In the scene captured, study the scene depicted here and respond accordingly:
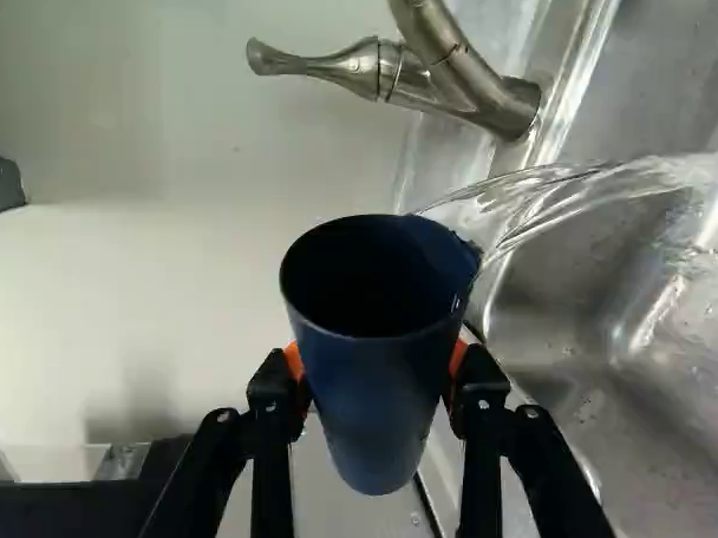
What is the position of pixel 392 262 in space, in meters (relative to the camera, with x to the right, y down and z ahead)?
(0.019, -0.003, 0.157)

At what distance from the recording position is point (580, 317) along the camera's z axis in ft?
1.122

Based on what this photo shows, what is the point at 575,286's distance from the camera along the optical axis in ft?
1.071

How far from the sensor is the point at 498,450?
99mm

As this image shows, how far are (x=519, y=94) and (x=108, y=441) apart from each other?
0.774 metres

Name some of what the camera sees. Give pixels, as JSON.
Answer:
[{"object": "cup", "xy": [380, 404]}]

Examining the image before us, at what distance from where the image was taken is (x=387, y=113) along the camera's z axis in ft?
1.202

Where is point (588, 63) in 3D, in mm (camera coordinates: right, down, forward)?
(200, -180, 239)

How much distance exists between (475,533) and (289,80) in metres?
0.403

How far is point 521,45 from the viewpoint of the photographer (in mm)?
312

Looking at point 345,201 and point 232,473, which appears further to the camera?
point 345,201

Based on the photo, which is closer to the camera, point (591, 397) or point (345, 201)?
point (591, 397)

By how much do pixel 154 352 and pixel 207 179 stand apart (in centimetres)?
27.8

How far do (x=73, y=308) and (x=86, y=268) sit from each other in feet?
0.217

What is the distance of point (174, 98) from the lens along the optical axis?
320 millimetres

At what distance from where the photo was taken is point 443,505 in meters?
0.338

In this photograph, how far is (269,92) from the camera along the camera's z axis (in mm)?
334

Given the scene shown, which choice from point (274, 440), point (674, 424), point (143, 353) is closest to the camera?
point (274, 440)
